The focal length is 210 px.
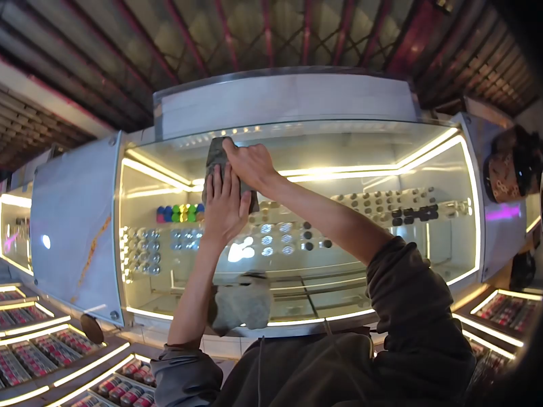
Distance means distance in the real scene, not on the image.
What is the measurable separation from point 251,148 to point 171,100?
551 millimetres

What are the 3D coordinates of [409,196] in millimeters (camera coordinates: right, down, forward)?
(550, -24, 694)

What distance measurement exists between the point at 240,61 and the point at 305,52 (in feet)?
1.039

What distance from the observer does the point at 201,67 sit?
817 millimetres

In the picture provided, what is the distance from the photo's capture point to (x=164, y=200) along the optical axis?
30.15 inches

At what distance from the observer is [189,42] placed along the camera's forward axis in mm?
664

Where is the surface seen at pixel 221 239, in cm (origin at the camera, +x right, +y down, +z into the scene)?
(-9.6, 7.0, 39.2)

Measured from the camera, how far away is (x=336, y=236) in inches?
13.91

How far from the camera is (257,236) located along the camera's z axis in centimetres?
59.7

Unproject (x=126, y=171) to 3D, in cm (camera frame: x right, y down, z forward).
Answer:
(-55.9, -12.4, 66.2)

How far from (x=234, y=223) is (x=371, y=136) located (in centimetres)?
87.6

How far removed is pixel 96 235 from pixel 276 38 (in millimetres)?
984

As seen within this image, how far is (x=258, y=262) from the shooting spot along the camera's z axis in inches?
35.79

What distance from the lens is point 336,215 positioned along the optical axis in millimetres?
351

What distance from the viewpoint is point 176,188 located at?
896 mm

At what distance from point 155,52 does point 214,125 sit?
508mm

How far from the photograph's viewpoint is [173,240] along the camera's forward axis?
0.516 m
